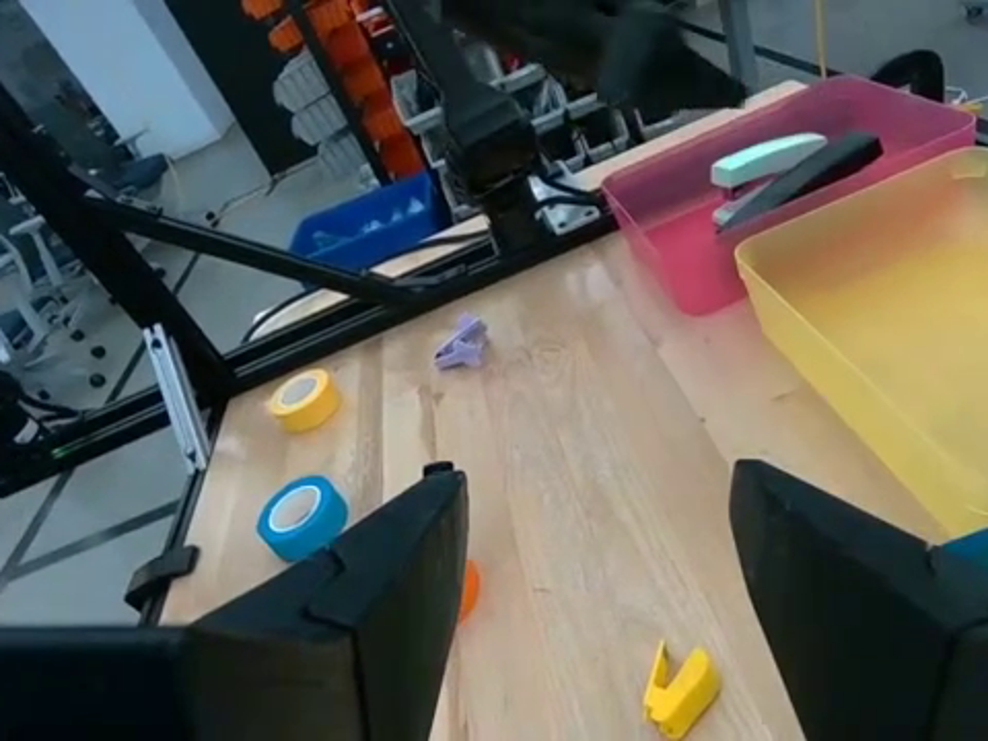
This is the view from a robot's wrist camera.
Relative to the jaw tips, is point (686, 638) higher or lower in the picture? In the picture, point (686, 638) appears lower than the jaw tips.
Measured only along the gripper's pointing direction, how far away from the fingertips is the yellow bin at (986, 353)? Roughly 28.4 cm ahead of the tips.
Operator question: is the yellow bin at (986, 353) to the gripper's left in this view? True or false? False.
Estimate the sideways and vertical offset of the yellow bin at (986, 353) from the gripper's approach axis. The gripper should go 26.3 cm right and 7.2 cm down.
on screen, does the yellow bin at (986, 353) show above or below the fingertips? The yellow bin at (986, 353) appears above the fingertips in the image.
